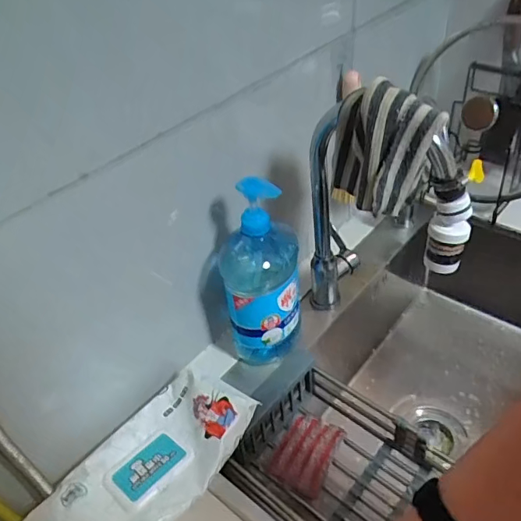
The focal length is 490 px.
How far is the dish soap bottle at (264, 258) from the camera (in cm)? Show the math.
Endpoints: (253, 176), (260, 364)
True span ≈ 25.1 cm
Span in the image = √((260 − 253)² + (364 − 176)²) = 188 px
Distance from the camera = focal length × true span ÷ span in the image = 490 × 25.1 ÷ 188 = 65.4 cm
